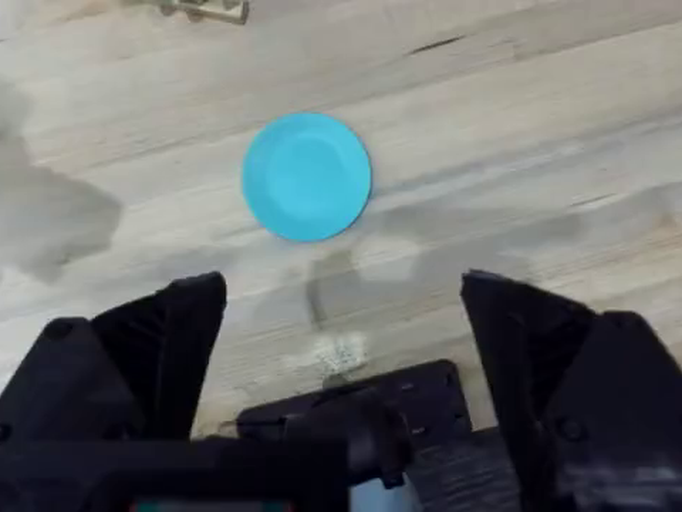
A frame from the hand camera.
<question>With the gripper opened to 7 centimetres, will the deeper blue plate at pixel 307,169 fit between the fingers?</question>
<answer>No.</answer>
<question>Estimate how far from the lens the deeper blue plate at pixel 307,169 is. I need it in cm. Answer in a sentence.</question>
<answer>The depth of the deeper blue plate at pixel 307,169 is 46.5 centimetres.</answer>
